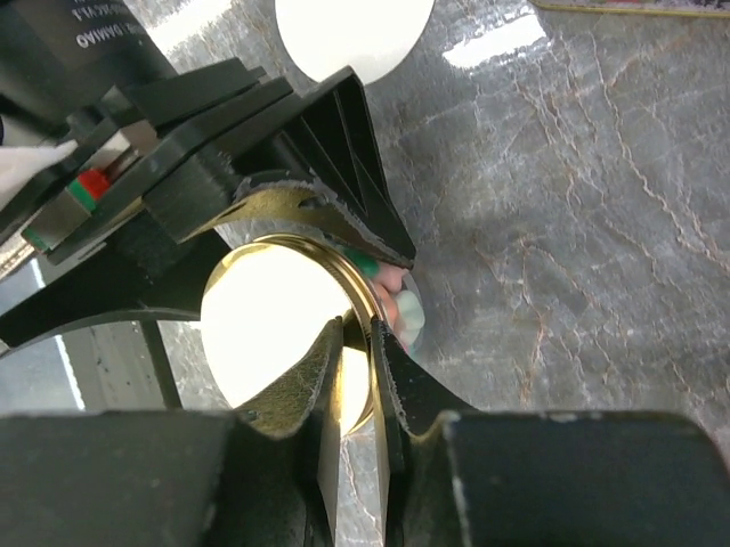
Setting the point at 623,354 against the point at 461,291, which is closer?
the point at 623,354

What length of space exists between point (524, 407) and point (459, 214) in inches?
3.50

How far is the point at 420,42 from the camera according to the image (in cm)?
18.2

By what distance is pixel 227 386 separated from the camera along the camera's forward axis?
184 millimetres

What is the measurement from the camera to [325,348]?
11.9 cm

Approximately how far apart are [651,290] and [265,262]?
14.1 centimetres

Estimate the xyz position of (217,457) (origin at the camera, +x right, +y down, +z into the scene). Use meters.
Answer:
(-0.011, 0.014, 0.033)

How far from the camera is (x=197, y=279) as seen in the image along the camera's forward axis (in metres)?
0.198

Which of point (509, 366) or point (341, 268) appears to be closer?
point (341, 268)

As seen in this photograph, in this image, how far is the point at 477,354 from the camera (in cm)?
20.0

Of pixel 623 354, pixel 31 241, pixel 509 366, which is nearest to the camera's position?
pixel 31 241

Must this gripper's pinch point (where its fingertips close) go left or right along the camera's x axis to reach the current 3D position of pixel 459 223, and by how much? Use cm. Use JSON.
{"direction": "right", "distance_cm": 4.3}

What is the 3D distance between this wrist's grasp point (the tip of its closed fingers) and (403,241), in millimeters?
54

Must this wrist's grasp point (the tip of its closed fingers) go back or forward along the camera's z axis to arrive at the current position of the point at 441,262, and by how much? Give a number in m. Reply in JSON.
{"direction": "forward", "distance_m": 0.049}

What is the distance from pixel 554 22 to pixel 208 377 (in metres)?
0.275

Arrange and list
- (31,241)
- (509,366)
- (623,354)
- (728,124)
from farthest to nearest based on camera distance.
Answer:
(509,366)
(623,354)
(728,124)
(31,241)

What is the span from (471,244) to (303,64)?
116mm

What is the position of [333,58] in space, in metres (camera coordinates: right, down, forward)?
(-0.013, -0.098, 0.202)

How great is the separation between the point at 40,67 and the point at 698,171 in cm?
19.6

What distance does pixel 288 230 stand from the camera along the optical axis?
0.772 feet

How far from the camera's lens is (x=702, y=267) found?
0.497 feet

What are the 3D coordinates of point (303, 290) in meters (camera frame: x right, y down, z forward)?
(-0.021, 0.005, 0.156)

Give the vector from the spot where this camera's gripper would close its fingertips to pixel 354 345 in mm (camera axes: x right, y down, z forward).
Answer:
(-1, 3, 1)

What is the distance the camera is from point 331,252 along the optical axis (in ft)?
0.518

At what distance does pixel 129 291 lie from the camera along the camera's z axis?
0.170 meters

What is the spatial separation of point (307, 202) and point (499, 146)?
91 mm

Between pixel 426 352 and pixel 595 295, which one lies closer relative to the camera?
pixel 595 295
